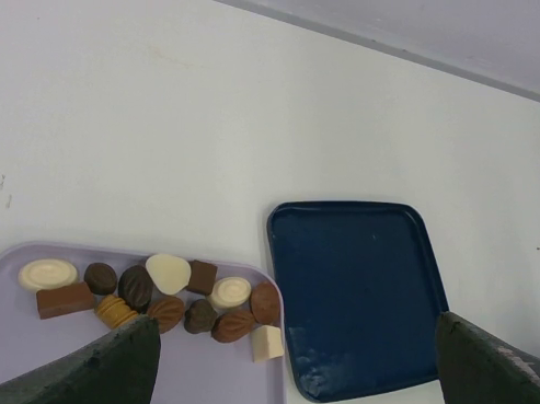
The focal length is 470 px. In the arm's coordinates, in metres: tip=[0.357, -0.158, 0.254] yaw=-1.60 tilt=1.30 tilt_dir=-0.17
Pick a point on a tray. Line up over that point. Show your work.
Tray: at (354, 262)
Where the gripper would land: (156, 401)
Offset right in the image ≈ 0.175 m
Offset up in the image ≈ 0.139 m
Image right, in the arm's axes = (cos(yaw), sin(yaw)) = (cos(-1.60), sin(-1.60)) = (-0.029, -1.000)
Image up, in the arm's axes = (-sin(yaw), cos(yaw)) = (1.000, -0.029)
Move = offset right × image right + offset up × image up = 0.175 × (-0.029, -1.000) + 0.139 × (1.000, -0.029) = (0.134, -0.179) m
Target = tip + move = (0.357, -0.158) + (0.134, -0.179) = (0.491, -0.337) m
Distance to move = √(0.134² + (-0.179)²) = 0.224 m
Lined up before moving (within 0.02 m)? 0.224 ≥ 0.02, so no
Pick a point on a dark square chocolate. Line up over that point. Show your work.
Dark square chocolate: at (203, 279)
Where the gripper would land: (156, 401)
Offset right in the image ≈ 0.023 m
Offset up in the image ≈ 0.092 m
Image right, in the arm's axes = (cos(yaw), sin(yaw)) = (cos(-1.60), sin(-1.60)) = (-0.029, -1.000)
Image up, in the arm's axes = (-sin(yaw), cos(yaw)) = (1.000, -0.029)
Move = offset right × image right + offset up × image up = 0.023 × (-0.029, -1.000) + 0.092 × (1.000, -0.029) = (0.091, -0.026) m
Target = tip + move = (0.357, -0.158) + (0.091, -0.026) = (0.448, -0.184) m
Distance to move = √(0.091² + (-0.026)²) = 0.095 m
Lined up before moving (within 0.02 m)? 0.095 ≥ 0.02, so no
